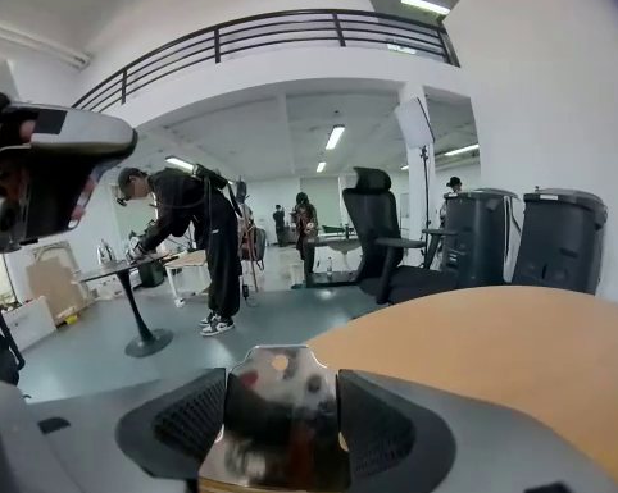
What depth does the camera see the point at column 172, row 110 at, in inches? 71.7
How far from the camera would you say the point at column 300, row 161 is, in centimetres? 539.5
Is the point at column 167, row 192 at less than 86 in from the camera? yes
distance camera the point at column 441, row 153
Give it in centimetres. 496.7
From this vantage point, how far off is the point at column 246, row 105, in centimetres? 247.1
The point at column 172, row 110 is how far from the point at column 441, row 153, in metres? 6.361
